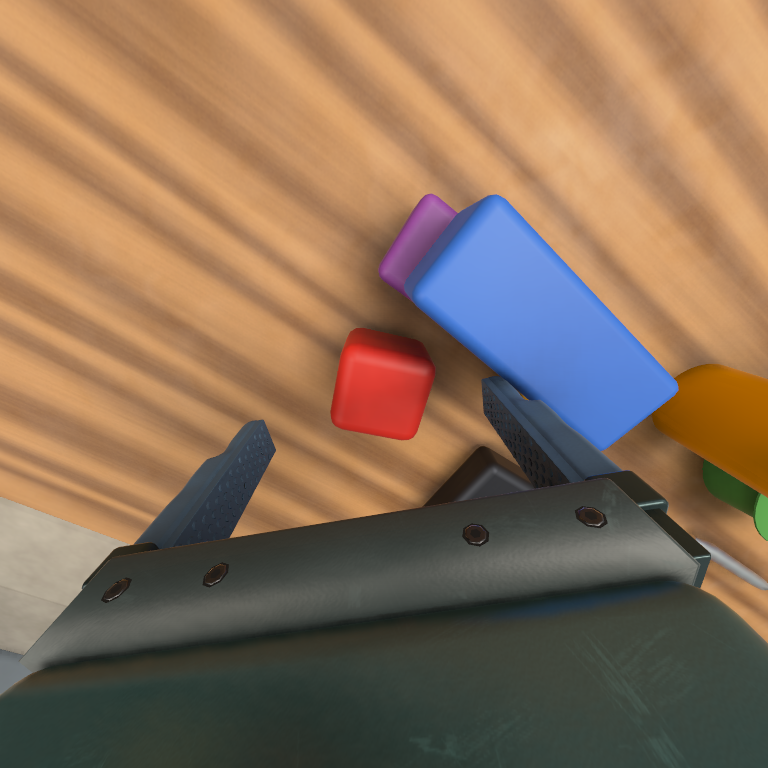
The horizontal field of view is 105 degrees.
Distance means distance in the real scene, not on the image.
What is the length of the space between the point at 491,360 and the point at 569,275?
0.044m

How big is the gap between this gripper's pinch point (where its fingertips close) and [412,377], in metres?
0.038

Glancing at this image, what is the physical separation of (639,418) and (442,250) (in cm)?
12.4

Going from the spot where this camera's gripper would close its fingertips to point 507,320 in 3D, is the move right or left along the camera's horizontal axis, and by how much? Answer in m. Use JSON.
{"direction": "right", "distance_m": 0.056}

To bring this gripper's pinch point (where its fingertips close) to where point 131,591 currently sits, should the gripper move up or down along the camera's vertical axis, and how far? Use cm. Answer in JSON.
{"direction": "down", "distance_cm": 2.4}

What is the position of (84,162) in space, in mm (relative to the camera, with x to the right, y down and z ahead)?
(-182, -135, 180)

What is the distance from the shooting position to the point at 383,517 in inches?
2.44

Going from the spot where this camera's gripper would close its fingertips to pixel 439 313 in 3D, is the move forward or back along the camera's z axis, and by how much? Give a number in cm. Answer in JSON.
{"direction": "back", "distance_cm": 3.1}

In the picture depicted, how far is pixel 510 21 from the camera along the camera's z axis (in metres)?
0.159

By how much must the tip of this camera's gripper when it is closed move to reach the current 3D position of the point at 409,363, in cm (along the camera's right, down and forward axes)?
(2.0, -2.8, 2.2)

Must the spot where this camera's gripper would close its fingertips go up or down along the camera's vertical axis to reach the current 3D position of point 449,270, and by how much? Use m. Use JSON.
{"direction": "up", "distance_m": 0.060}

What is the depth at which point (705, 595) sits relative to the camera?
0.130 feet

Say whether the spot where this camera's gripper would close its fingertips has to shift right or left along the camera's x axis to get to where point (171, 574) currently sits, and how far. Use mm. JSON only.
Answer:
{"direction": "left", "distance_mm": 38}

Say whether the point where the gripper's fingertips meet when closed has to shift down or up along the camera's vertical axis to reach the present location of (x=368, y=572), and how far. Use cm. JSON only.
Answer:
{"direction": "down", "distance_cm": 1.7}

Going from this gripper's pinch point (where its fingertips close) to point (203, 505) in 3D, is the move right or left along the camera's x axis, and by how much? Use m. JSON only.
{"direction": "left", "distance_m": 0.055}

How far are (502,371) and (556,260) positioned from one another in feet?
0.157

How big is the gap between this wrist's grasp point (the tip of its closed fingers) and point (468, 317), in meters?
0.067

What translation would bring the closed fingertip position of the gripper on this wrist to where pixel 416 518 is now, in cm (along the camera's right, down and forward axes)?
(1.2, 1.1, -9.2)

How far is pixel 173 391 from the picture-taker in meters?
0.240

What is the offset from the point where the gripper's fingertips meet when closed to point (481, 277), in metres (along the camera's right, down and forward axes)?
(0.043, -0.058, -0.036)
